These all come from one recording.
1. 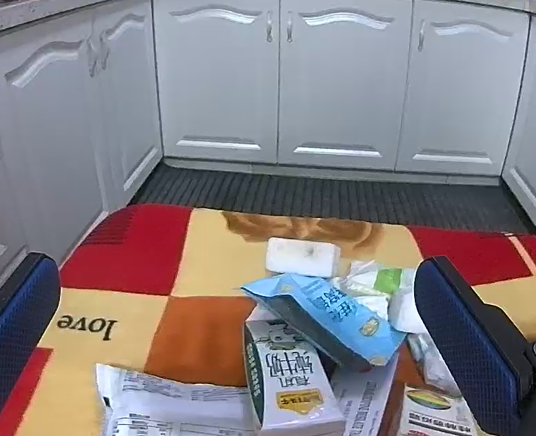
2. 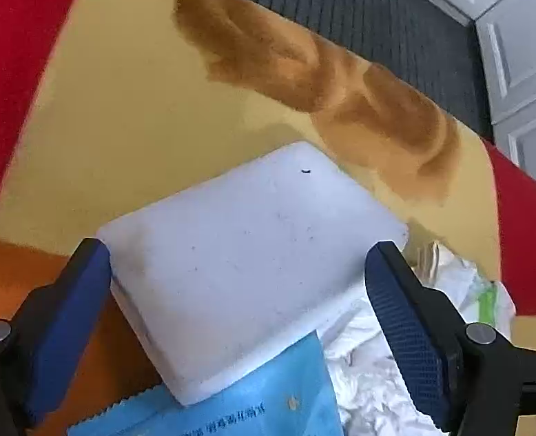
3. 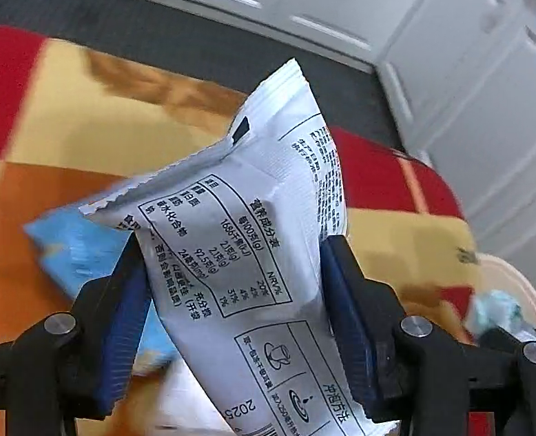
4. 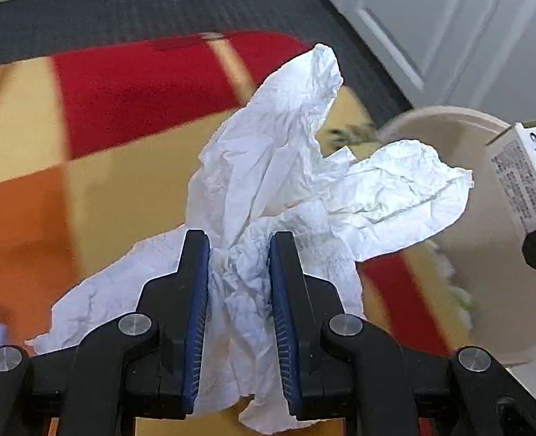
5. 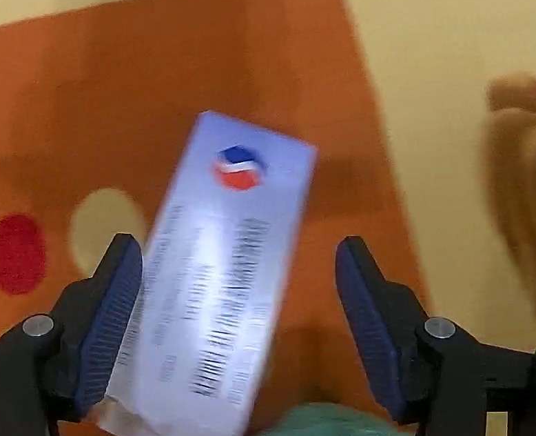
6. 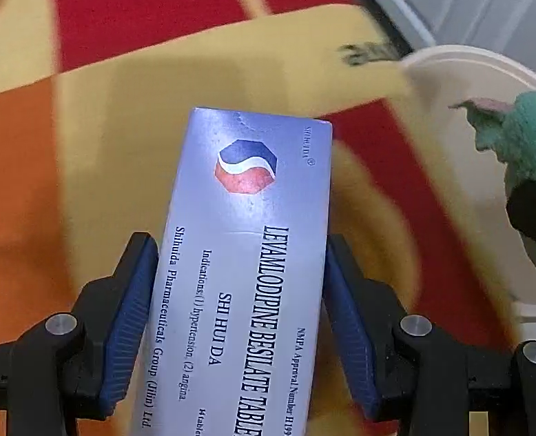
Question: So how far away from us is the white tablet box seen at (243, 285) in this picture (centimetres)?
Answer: 11 cm

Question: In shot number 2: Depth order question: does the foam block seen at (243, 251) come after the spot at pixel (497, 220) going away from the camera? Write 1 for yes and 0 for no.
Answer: 0

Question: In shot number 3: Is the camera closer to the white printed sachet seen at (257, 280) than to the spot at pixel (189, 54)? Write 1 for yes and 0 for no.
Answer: 1

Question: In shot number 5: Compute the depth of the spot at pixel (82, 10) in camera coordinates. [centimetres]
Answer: 18 cm

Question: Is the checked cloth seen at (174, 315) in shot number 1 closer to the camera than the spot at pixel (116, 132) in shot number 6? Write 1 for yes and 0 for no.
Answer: 0

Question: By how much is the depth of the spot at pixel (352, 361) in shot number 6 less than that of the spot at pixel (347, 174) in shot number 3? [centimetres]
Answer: 33 cm

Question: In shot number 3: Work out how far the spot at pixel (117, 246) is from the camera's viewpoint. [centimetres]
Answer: 24 cm

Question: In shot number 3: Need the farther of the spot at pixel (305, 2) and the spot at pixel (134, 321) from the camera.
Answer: the spot at pixel (305, 2)

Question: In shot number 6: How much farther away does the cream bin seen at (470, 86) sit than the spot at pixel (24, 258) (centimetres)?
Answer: 22 cm

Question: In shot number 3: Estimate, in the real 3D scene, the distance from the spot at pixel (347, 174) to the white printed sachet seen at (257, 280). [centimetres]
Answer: 32 cm

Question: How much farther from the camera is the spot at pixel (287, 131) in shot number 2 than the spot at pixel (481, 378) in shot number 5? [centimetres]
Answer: 11 cm

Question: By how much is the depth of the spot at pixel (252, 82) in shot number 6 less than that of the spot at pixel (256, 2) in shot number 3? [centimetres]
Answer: 113 cm

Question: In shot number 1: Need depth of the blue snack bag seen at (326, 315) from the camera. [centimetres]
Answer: 30 cm

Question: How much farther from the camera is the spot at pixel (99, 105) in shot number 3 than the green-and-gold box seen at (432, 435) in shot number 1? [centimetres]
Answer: 13 cm

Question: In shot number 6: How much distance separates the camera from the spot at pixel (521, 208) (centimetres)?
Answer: 13 cm

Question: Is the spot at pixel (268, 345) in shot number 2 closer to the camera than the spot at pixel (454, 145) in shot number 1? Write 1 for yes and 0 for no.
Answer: 1

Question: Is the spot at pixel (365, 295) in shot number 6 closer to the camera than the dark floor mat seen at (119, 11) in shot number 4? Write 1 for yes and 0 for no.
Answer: 1

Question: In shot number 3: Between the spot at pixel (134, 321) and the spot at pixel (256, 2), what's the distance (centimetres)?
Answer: 147 cm

